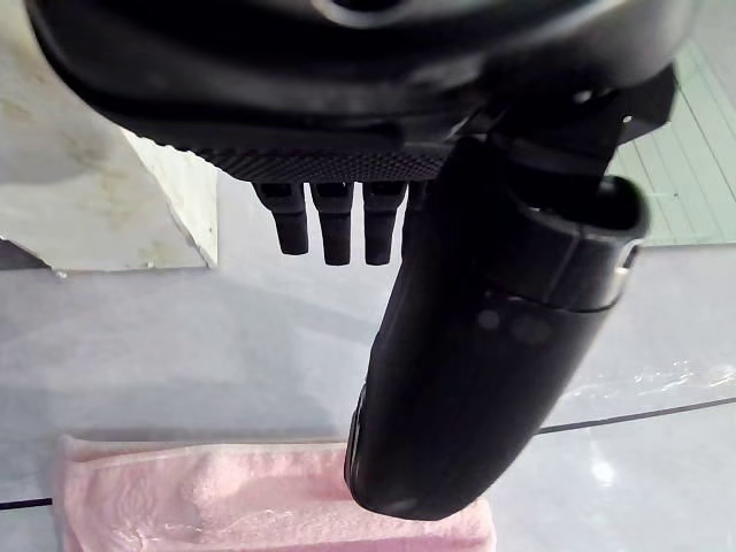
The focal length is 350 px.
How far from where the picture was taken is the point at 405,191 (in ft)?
0.392

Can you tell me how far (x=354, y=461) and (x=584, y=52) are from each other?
93mm

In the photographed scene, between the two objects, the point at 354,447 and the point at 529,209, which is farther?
the point at 354,447

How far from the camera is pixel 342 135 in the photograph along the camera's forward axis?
0.169ft

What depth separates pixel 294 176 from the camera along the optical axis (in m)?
0.076

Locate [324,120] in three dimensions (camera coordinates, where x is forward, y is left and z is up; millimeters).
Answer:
(49, 8, 24)

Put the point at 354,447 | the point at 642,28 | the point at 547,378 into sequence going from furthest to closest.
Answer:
the point at 354,447
the point at 547,378
the point at 642,28

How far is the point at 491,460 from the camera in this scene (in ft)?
0.236

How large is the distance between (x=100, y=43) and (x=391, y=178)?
0.050 m

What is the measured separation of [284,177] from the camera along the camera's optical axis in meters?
0.075

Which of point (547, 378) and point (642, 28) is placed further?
point (547, 378)

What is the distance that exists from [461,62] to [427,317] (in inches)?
1.46

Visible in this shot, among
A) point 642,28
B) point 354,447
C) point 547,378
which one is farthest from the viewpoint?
point 354,447

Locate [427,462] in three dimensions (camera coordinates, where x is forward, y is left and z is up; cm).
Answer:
(7.4, -0.9, -3.7)

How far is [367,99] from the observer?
0.046 meters

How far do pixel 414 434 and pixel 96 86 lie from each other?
0.076 meters

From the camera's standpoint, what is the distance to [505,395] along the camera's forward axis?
0.061 meters

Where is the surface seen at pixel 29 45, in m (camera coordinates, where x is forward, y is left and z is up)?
(0.102, 0.108, 0.074)

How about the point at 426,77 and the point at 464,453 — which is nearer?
the point at 426,77

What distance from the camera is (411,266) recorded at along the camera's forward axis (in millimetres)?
63

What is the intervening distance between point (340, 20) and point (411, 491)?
8.8 centimetres

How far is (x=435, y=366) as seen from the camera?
6.2cm

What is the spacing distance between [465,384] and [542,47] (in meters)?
0.049
